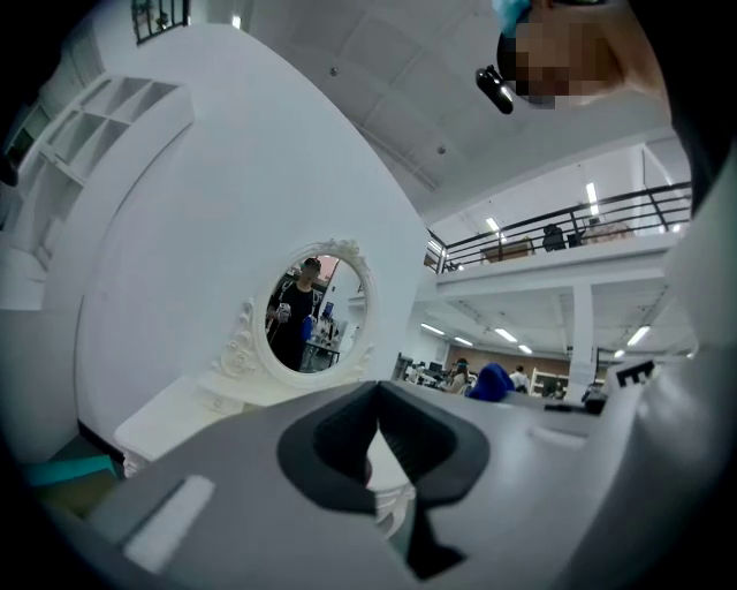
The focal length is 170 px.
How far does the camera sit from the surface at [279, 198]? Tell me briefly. Maybe 0.69 m.
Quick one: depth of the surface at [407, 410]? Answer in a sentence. It's about 0.08 m away.
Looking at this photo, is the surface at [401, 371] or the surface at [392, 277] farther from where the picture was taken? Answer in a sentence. The surface at [401, 371] is further.
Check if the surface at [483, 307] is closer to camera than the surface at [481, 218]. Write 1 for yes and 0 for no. 1
